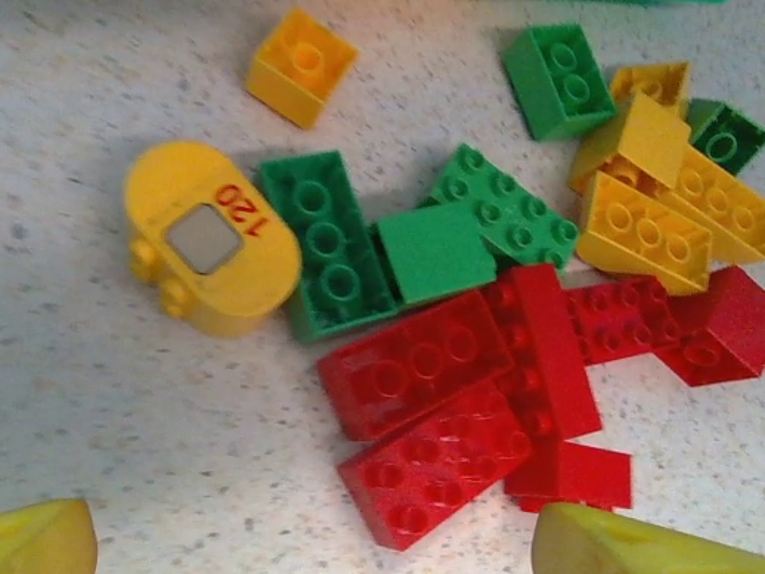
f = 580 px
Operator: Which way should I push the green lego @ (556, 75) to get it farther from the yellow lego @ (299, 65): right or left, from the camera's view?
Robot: right
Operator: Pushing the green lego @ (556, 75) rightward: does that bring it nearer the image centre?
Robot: no
